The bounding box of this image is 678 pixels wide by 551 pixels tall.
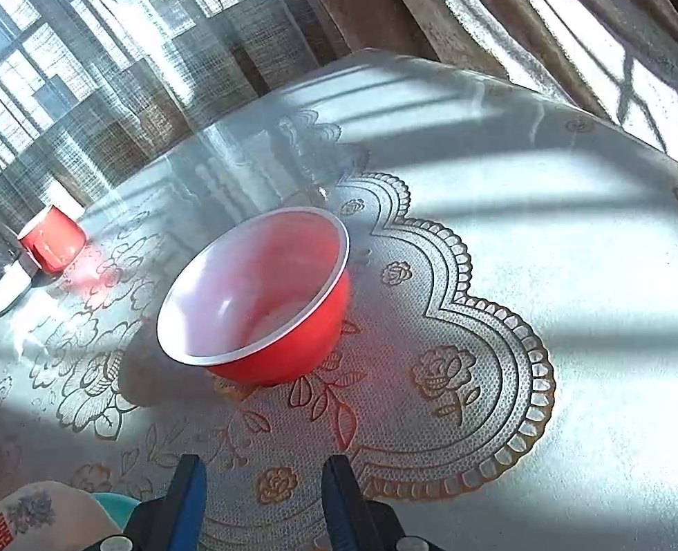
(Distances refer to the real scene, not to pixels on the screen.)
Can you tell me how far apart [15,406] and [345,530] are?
1.408 ft

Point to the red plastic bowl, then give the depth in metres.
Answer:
(259, 299), 0.271 metres

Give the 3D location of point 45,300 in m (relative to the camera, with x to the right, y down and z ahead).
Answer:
(-0.411, 0.020, 0.500)

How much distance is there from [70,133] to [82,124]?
2.13 inches

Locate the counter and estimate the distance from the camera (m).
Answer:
[618,423], 0.145 m

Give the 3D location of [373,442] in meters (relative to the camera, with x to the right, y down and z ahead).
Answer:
(0.017, 0.075, 0.183)

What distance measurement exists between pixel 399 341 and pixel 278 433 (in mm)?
79

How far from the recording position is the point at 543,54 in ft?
2.313

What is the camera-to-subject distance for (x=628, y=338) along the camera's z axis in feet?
0.558

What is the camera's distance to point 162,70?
859 mm

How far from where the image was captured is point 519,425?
0.164 m

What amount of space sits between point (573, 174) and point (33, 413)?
19.79 inches

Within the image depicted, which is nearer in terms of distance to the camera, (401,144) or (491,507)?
(491,507)

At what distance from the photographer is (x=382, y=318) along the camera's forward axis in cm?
23.8

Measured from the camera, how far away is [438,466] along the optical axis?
0.536ft

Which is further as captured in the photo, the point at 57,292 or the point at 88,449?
the point at 57,292

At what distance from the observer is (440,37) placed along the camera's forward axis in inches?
30.19

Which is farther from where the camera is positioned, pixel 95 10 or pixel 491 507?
pixel 95 10

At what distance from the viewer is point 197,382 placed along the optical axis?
255mm
